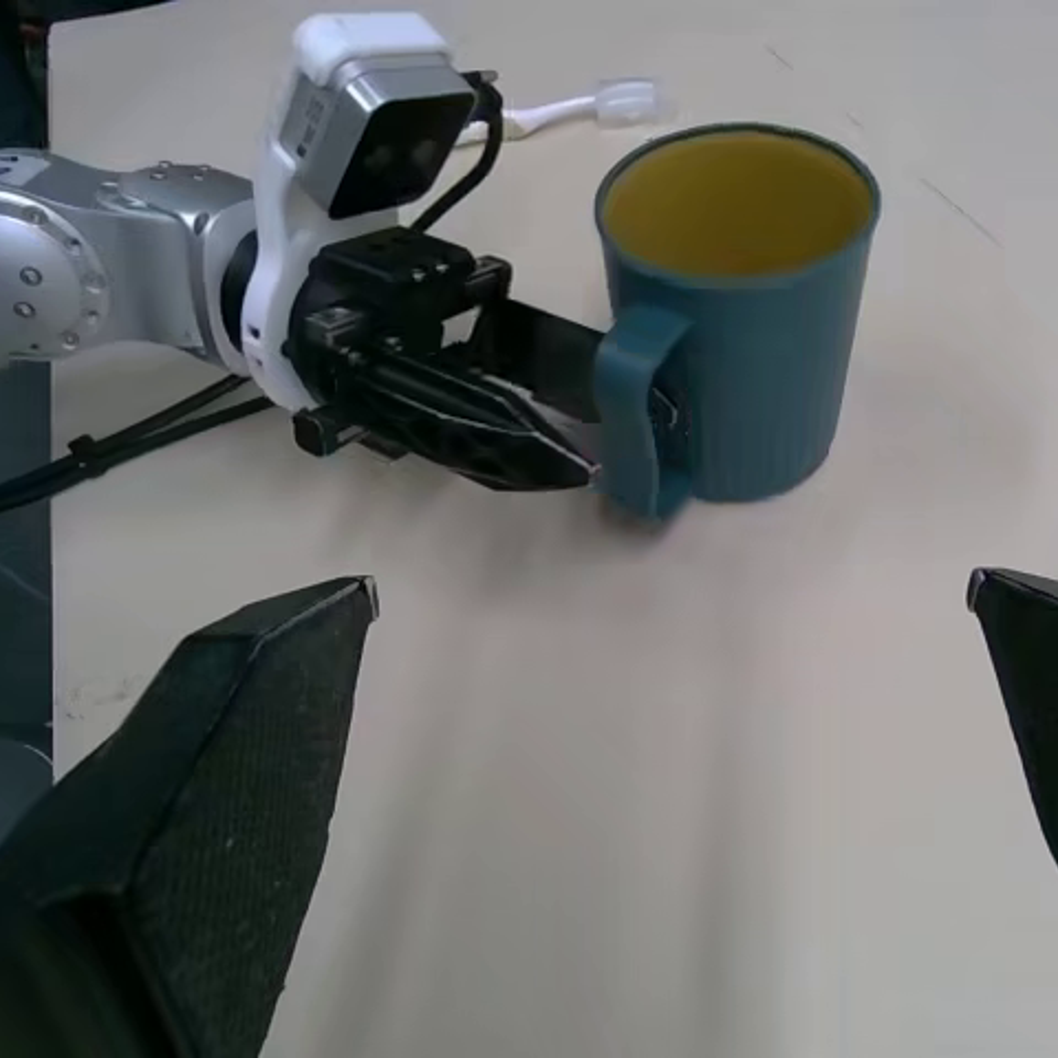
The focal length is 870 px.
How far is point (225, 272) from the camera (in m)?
0.255
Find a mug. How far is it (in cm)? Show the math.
Location: (732, 225)
Opposite edges: (733, 500), (738, 123)
Size in pixels = sqrt((738 - 733)^2 + (500 - 123)^2) = 377 px
Real size: about 11.3 cm
Distance = focal length * real size / size in pixels = 870 * 11.3 / 377 = 26.1 cm
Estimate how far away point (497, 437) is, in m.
0.216
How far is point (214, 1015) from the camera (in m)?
0.063
